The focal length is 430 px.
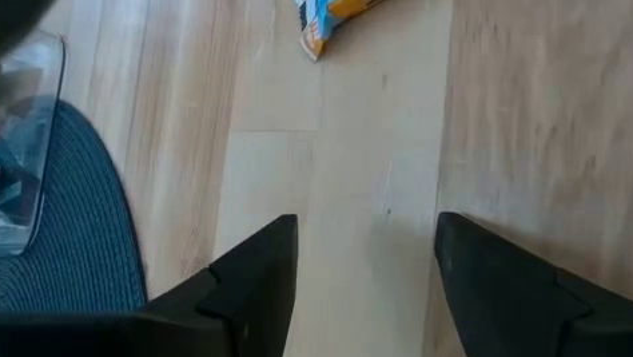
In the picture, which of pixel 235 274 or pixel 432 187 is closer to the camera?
pixel 235 274

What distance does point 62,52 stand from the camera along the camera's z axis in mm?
283

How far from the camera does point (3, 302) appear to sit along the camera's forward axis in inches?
11.48

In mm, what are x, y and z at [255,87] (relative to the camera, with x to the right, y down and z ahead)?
(-23, -34, 163)

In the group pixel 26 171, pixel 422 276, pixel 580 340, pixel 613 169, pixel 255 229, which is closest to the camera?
pixel 580 340

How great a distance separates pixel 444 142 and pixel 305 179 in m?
0.05

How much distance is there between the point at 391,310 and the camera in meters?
0.12

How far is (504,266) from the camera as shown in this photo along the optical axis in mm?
74

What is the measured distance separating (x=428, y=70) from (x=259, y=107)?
67 millimetres

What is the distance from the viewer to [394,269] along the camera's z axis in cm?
12.0

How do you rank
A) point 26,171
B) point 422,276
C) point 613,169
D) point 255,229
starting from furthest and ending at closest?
point 26,171 → point 255,229 → point 422,276 → point 613,169

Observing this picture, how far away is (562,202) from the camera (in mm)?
95

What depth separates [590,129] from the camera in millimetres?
93

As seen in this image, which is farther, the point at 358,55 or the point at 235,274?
the point at 358,55

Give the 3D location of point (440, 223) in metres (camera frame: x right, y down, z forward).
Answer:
(0.030, 0.011, 0.105)

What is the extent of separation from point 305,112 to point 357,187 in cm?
3.4

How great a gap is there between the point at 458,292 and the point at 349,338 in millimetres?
47

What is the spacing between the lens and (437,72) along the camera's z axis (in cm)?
11.7

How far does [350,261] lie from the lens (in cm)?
12.9

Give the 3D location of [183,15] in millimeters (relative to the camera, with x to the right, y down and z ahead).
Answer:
(-62, -76, 199)

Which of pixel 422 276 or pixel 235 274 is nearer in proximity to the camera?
pixel 235 274

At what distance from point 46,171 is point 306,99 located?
0.21 m

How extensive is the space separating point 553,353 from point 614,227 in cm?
4.4
